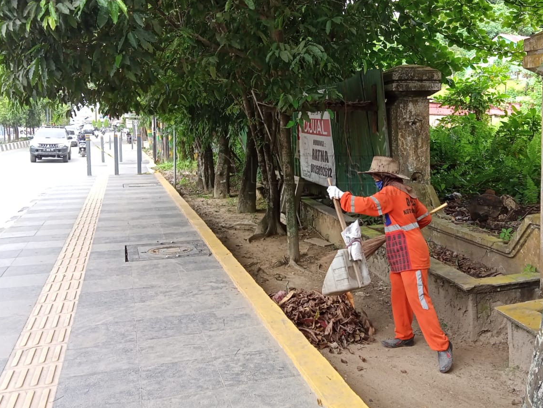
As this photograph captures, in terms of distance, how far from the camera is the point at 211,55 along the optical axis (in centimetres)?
583

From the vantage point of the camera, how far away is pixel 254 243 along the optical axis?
8.21 m

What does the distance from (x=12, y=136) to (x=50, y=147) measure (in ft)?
167

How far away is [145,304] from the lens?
5.02 meters

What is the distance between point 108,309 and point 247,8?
126 inches

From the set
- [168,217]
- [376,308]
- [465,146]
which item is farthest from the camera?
[168,217]

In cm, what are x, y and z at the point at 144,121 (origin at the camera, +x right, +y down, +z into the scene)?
(-474, -312, 2011)

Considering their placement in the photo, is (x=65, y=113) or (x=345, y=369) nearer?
(x=345, y=369)

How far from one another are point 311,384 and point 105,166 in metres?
21.6

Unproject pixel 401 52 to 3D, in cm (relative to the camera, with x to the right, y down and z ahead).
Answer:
(190, -223, 765)

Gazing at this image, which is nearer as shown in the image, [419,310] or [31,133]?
[419,310]

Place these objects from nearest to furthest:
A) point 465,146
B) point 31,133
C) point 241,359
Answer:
point 241,359, point 465,146, point 31,133

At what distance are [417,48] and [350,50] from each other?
204 centimetres

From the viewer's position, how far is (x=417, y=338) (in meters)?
4.63

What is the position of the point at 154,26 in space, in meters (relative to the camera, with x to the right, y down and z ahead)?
(-1.04, -1.58, 4.71)

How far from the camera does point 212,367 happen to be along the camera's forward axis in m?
3.66

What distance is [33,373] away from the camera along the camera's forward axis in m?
3.64

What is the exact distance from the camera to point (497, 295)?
4.27 metres

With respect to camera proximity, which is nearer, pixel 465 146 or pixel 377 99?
pixel 377 99

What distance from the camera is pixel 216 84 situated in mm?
6993

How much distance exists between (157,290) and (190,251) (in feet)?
5.60

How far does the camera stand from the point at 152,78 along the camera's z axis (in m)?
5.47

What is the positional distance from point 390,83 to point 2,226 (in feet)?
23.5
